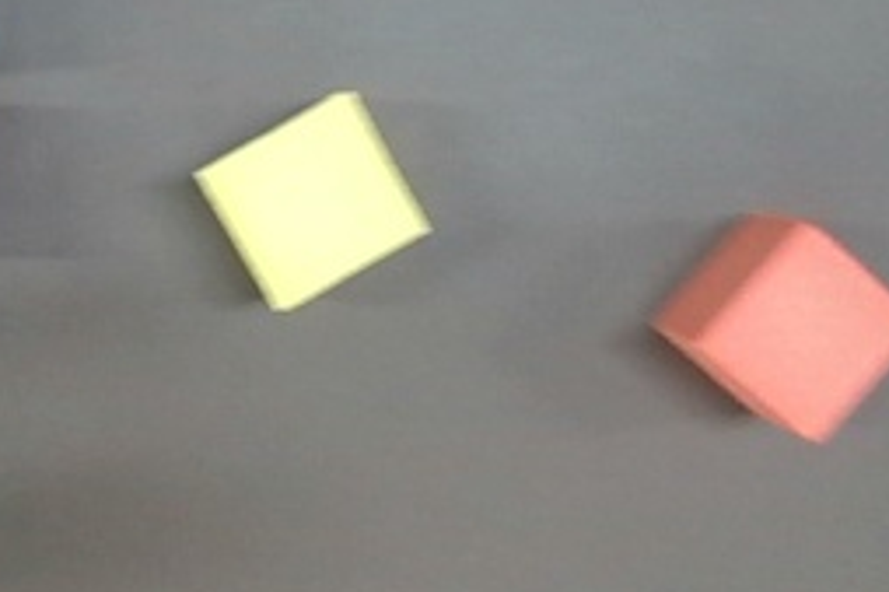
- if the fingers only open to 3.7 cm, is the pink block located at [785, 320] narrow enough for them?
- no
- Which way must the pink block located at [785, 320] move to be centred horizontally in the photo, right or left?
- left
